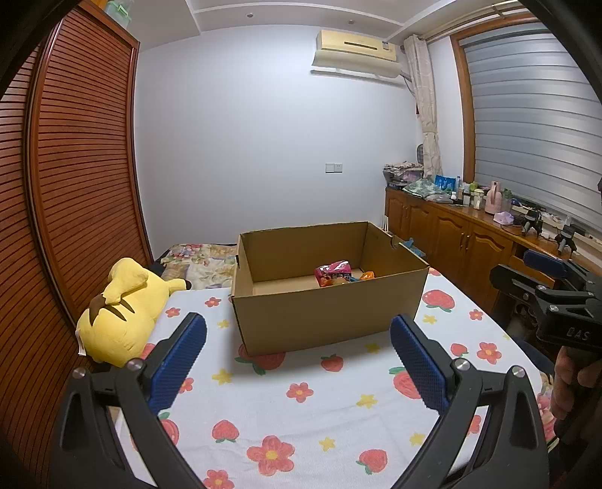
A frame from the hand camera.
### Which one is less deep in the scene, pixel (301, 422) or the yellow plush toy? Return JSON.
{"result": "pixel (301, 422)"}

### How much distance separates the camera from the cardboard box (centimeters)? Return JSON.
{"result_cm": 32.5}

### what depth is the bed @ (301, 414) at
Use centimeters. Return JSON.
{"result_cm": 24.1}

